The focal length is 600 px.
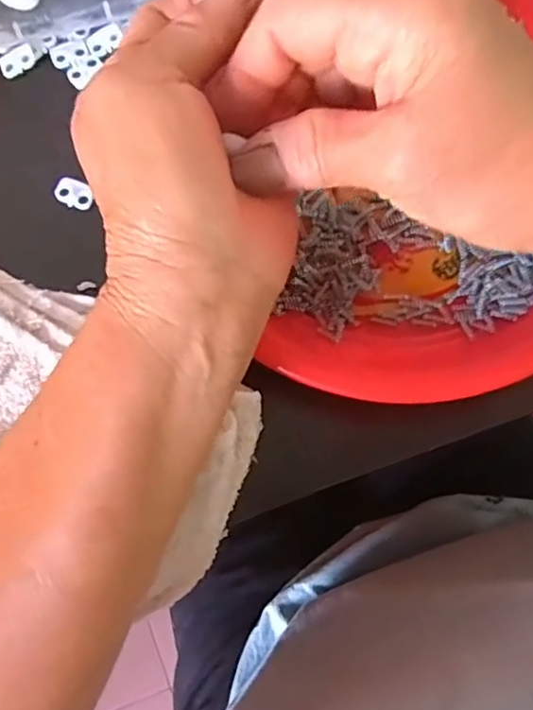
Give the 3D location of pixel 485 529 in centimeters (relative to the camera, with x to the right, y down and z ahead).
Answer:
(13.7, 11.0, 36.9)

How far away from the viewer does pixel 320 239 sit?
287mm

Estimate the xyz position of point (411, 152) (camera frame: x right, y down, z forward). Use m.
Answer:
(0.040, -0.056, 0.173)

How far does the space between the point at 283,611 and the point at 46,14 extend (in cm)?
35.9

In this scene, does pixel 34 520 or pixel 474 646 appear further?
pixel 474 646

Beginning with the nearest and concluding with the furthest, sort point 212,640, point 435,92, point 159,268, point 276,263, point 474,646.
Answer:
1. point 435,92
2. point 159,268
3. point 276,263
4. point 474,646
5. point 212,640

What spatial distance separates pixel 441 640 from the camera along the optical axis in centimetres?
24.9

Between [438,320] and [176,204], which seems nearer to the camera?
[176,204]

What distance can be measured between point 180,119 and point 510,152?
0.096 m

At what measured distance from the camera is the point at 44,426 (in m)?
0.189

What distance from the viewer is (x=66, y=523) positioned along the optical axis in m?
0.184

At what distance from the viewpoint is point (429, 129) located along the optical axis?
0.169 meters

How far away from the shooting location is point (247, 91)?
0.684ft

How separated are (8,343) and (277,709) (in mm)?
208

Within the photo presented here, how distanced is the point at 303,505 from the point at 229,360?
0.295 m

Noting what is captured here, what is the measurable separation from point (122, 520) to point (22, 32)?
0.254 metres

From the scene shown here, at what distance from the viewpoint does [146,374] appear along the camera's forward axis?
18.9 centimetres

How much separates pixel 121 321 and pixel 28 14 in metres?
0.208

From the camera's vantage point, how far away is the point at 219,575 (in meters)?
0.449

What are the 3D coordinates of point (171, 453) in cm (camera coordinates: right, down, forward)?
(-3.2, 3.3, 19.9)

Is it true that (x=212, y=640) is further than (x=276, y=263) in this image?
Yes

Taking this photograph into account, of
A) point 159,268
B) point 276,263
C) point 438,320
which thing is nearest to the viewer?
point 159,268

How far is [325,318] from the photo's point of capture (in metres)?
0.278
